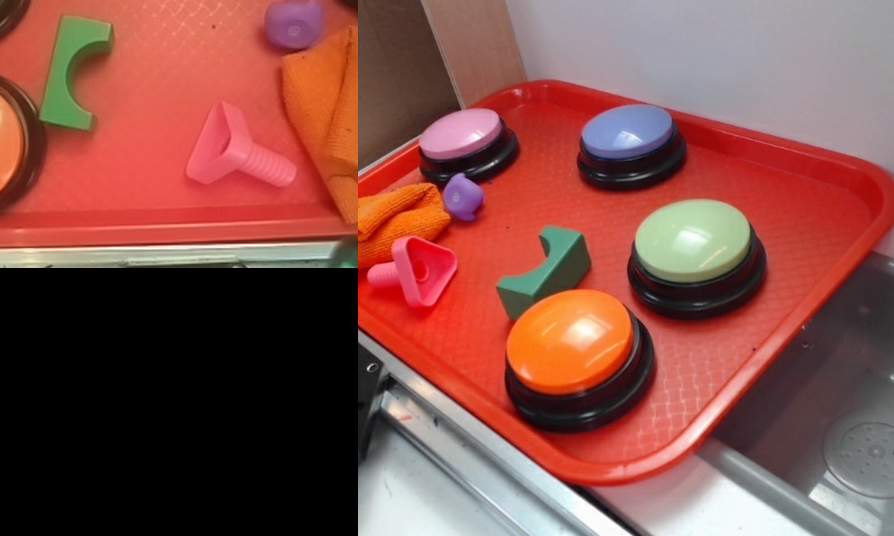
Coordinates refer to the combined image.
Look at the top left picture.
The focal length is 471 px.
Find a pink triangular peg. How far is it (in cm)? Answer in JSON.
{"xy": [235, 151], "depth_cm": 24.3}
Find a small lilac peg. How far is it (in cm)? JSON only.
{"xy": [294, 20], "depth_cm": 25.8}
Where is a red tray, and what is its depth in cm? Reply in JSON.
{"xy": [144, 203], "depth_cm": 28.4}
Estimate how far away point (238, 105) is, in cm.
28.5
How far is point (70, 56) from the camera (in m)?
0.26
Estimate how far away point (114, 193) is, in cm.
28.4
